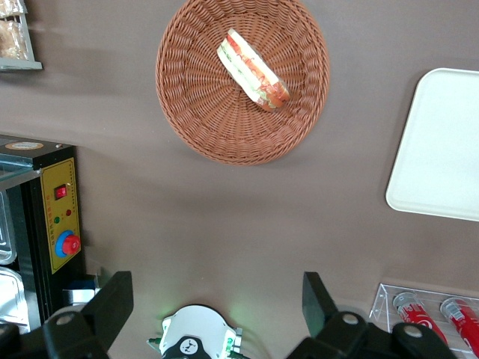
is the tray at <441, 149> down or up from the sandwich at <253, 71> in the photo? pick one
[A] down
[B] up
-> A
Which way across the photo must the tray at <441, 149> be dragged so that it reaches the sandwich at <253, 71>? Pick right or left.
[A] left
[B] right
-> A
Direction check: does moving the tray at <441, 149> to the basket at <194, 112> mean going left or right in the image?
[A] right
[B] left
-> B
